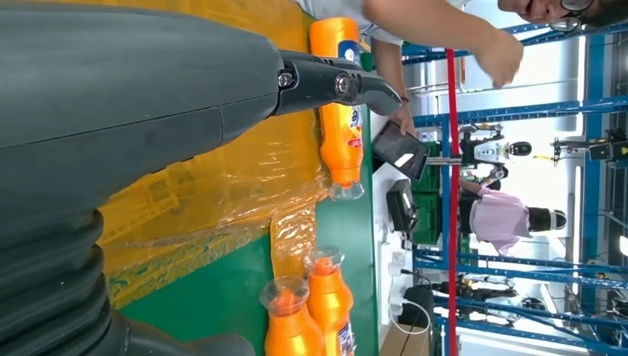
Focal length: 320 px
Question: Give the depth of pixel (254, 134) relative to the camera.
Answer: 40.1 cm

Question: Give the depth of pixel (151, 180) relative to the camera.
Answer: 27.3 cm

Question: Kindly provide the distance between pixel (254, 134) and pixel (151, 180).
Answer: 15.4 cm

